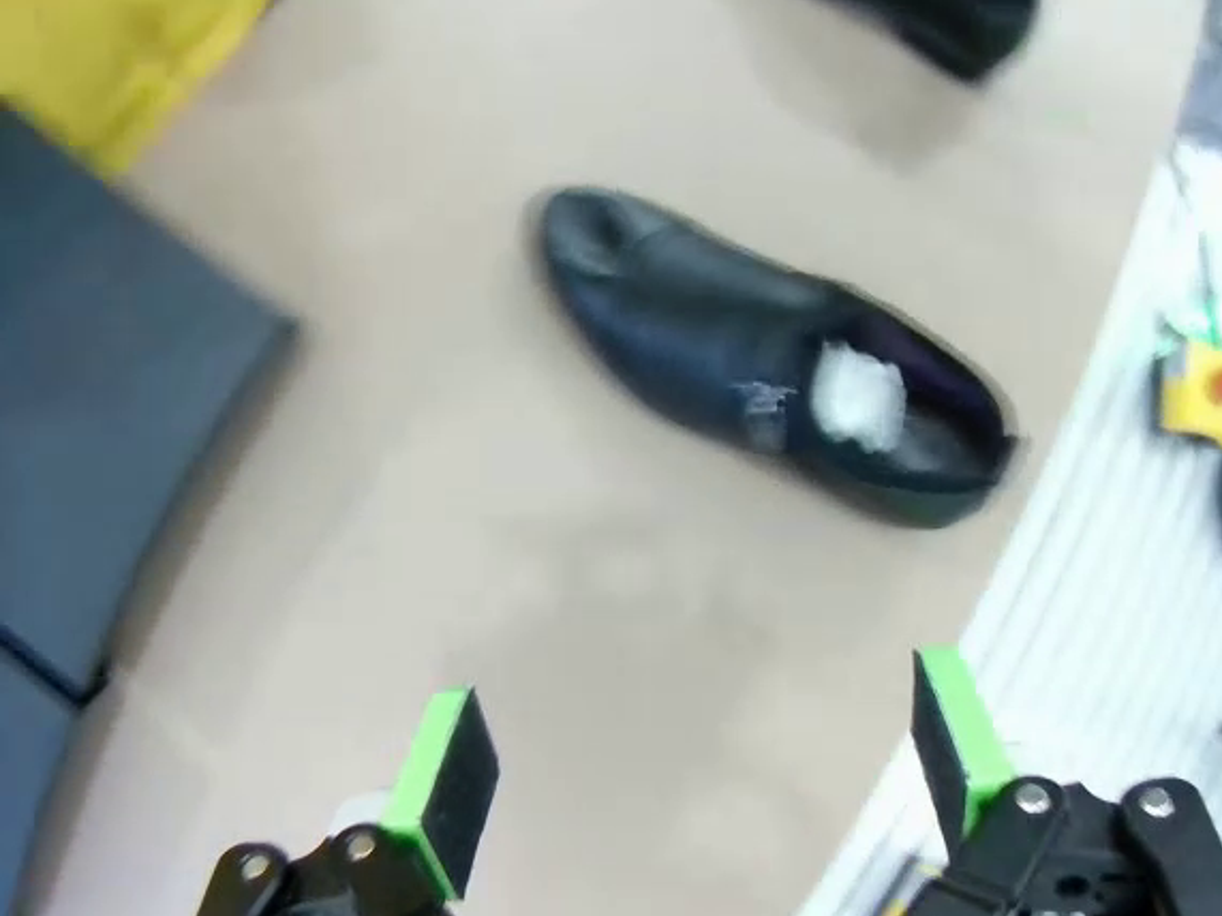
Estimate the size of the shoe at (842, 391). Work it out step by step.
Physical size ≈ 25.3 cm
Opposite edges: (542, 255), (1006, 466)
Apparent size = √((1006 − 542)² + (466 − 255)²) = 510 px
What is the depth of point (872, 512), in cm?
41.8
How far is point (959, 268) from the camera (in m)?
0.45
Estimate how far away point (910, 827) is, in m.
0.53
